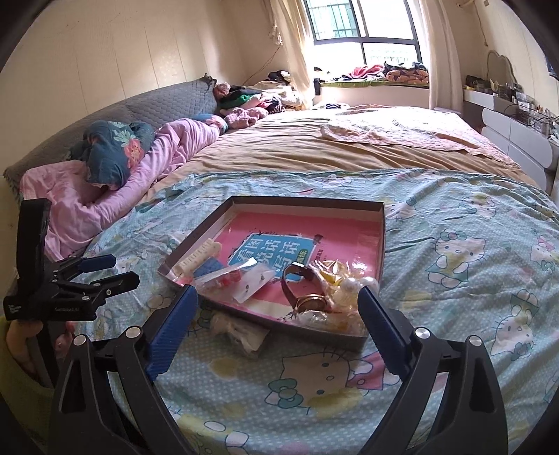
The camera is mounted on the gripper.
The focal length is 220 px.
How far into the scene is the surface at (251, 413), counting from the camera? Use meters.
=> 0.148 meters.
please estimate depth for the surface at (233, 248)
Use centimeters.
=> The depth is 35.8 centimeters.
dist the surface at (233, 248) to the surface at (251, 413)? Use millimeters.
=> Close to 259 millimeters.
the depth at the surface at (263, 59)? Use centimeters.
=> Around 221.3 centimeters.
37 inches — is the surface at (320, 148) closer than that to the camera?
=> Yep
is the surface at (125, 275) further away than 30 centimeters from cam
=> Nope
